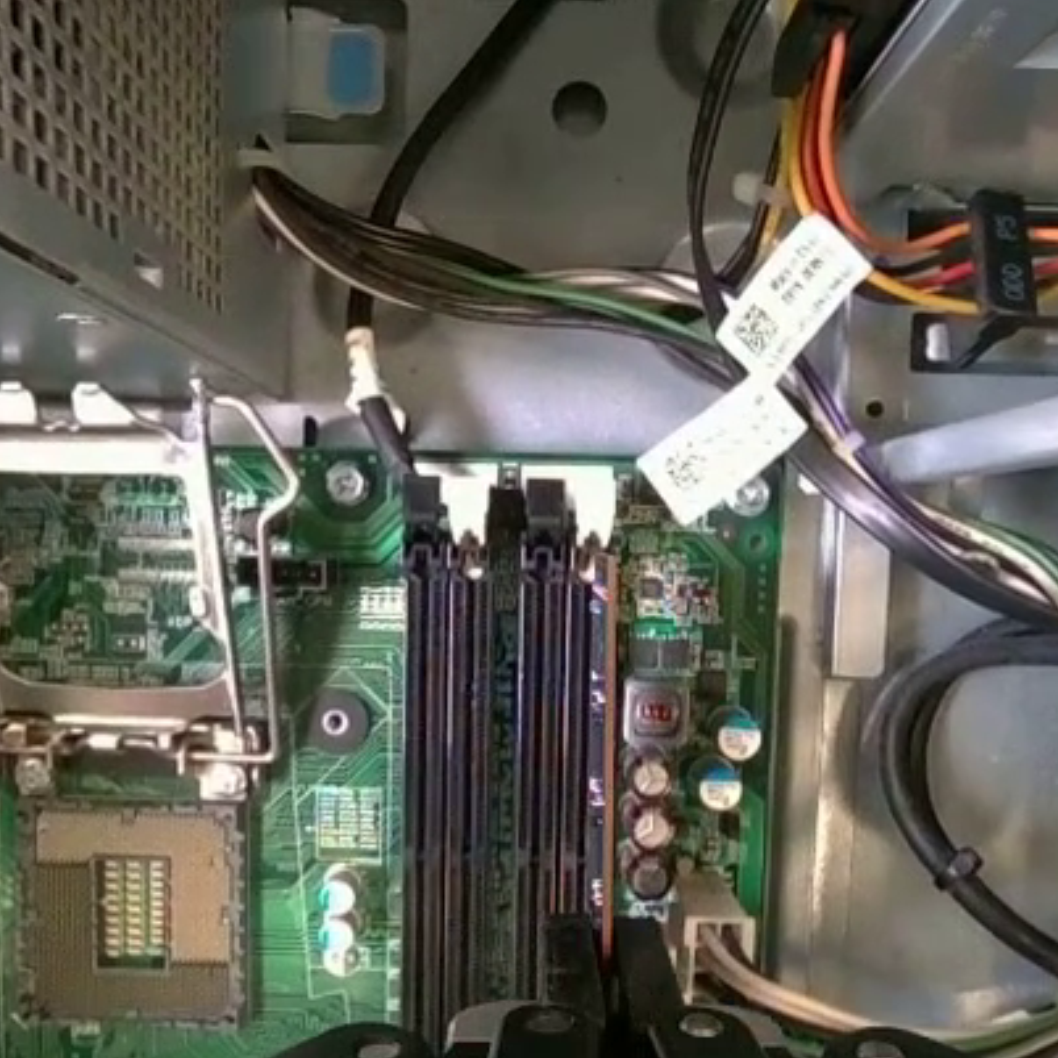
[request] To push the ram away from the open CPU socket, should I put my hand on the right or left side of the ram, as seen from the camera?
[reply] left
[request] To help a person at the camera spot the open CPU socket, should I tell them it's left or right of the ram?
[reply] left
